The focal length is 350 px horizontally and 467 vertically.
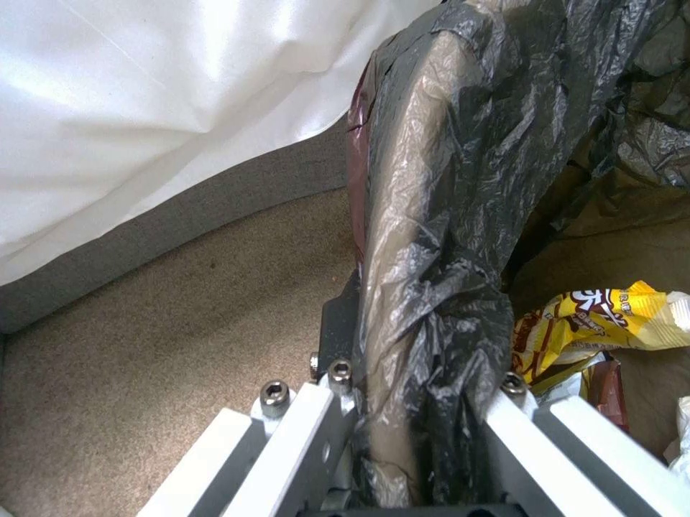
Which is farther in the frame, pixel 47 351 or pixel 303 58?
pixel 47 351

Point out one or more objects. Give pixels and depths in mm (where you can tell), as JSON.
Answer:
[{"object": "yellow snack packet", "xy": [597, 323]}, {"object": "black liner", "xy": [431, 215], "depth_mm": 99}]

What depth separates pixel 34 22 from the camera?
0.576 feet

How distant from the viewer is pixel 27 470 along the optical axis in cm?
42.2

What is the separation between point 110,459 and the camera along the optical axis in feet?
1.365

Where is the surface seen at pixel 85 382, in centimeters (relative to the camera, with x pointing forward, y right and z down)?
(45.6, -34.1, 11.9)

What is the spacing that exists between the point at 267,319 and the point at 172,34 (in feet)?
1.023

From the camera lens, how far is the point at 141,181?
27.4 centimetres

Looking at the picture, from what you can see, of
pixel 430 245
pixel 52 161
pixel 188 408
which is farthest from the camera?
pixel 188 408

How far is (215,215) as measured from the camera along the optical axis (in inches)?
20.41

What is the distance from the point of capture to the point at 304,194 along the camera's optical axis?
0.546 m

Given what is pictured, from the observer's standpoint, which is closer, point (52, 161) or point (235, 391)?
point (52, 161)

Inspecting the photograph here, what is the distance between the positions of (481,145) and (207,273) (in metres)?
0.467

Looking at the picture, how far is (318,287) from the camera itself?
1.598 ft

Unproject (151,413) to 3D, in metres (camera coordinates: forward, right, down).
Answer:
(0.432, -0.240, 0.142)

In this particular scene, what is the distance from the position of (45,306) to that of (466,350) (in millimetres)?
607

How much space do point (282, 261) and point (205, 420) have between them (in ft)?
0.605

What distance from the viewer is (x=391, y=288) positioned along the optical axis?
9.5cm
